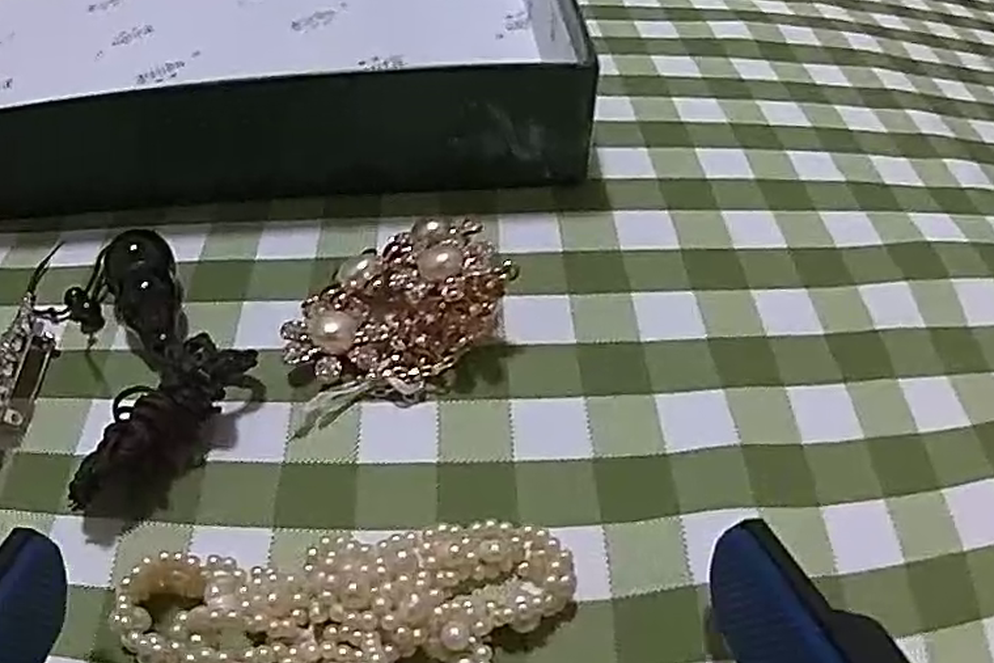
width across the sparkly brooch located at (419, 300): 4.4 cm.
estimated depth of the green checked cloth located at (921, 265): 17.1 cm.
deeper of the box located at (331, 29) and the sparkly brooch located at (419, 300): The box.
